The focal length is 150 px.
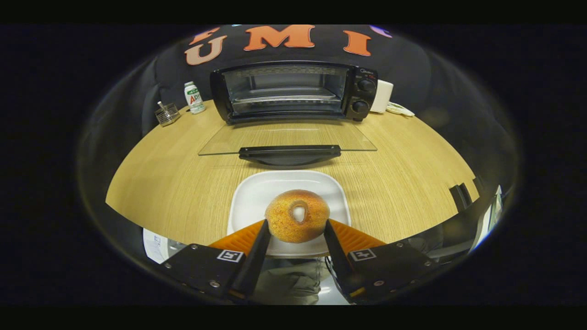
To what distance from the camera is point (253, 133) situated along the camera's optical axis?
0.318m

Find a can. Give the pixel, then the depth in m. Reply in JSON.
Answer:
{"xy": [194, 97], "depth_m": 0.413}

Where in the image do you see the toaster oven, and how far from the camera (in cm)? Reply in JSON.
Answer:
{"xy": [293, 91], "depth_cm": 35.5}

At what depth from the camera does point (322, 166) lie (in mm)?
243

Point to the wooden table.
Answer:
(161, 183)

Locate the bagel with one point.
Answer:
(297, 215)

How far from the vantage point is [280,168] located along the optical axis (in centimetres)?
23.8

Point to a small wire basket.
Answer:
(167, 113)

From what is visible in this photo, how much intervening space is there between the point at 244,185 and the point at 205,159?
5.14 inches

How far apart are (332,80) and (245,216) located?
43.2 cm

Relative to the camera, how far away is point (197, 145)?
295mm

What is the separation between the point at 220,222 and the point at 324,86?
1.695 feet

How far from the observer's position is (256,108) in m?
0.323

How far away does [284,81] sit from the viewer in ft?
1.392

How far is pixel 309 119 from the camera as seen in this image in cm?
36.2

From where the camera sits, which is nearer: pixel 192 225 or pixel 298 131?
pixel 192 225

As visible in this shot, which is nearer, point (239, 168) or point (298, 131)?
point (239, 168)

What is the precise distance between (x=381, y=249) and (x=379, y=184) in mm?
168

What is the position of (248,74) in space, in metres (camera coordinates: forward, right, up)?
(0.249, -0.108, 0.246)

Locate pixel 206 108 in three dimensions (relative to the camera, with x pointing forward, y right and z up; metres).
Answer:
(0.494, -0.384, 0.305)

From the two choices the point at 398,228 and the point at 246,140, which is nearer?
the point at 398,228

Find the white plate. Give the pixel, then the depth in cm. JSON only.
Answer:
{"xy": [257, 192], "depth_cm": 20.3}

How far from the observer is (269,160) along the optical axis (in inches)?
8.52
